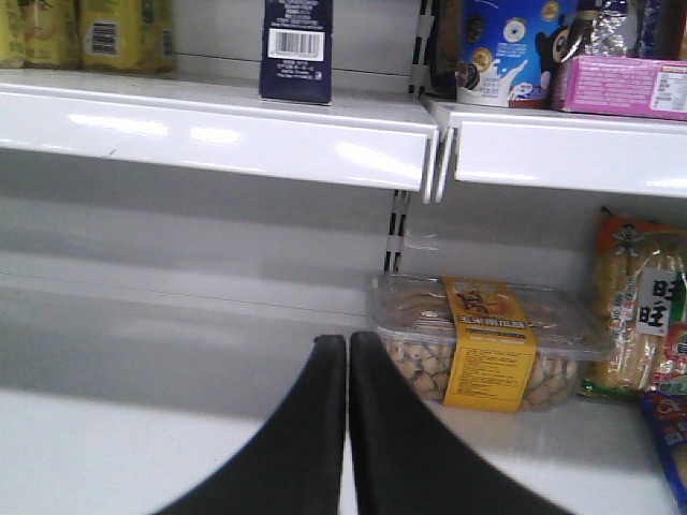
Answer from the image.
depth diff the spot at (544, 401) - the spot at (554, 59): 157mm
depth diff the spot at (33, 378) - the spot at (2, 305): -136mm
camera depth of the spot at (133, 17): 472mm
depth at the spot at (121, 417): 488mm
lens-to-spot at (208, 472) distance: 433mm
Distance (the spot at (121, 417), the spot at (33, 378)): 121mm
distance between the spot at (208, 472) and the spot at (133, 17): 397mm
